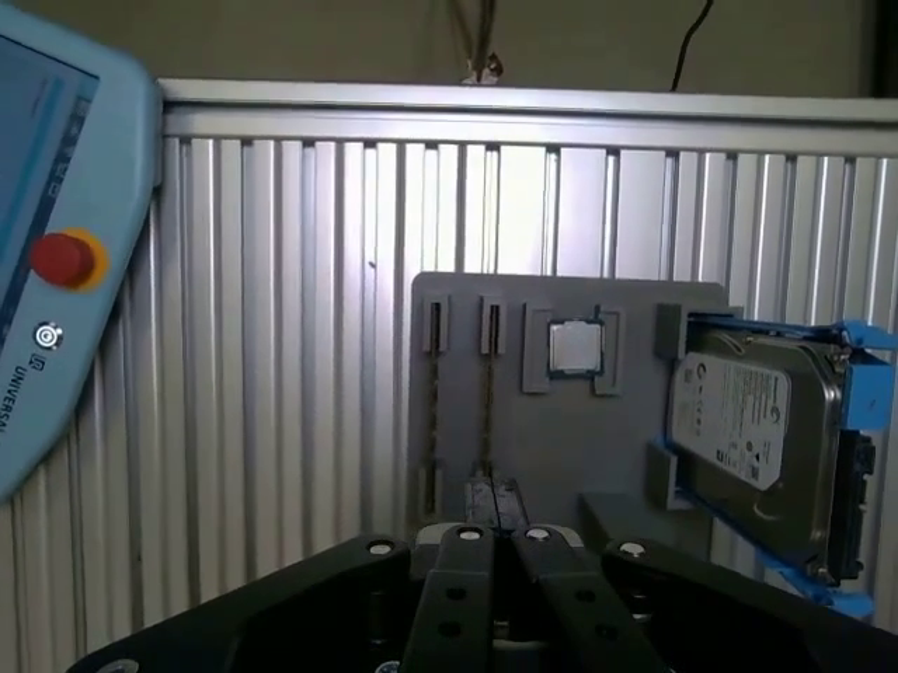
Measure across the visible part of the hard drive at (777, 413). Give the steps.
Real size ≈ 10.5 cm
Edge pixels: (754, 541), (793, 329)
Size in pixels = √((793 − 754)² + (541 − 329)²) = 216 px
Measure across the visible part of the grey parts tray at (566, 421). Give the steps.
Real size ≈ 16.9 cm
Edge pixels: (410, 399), (665, 407)
Size in pixels = √((665 − 410)² + (407 − 399)²) = 255 px
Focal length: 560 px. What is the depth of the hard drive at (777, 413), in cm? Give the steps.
Distance = focal length × real size ÷ size in pixels = 560 × 10.5 ÷ 216 = 27.2 cm
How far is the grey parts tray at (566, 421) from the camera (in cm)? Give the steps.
Distance = focal length × real size ÷ size in pixels = 560 × 16.9 ÷ 255 = 37.1 cm
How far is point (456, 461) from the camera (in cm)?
36.8
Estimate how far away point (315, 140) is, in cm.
36.0
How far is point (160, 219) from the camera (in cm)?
36.0
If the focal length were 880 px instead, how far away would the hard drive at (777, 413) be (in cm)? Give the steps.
Distance = focal length × real size ÷ size in pixels = 880 × 10.5 ÷ 216 = 42.8 cm
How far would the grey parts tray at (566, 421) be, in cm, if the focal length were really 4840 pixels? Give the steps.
Distance = focal length × real size ÷ size in pixels = 4840 × 16.9 ÷ 255 = 320.8 cm
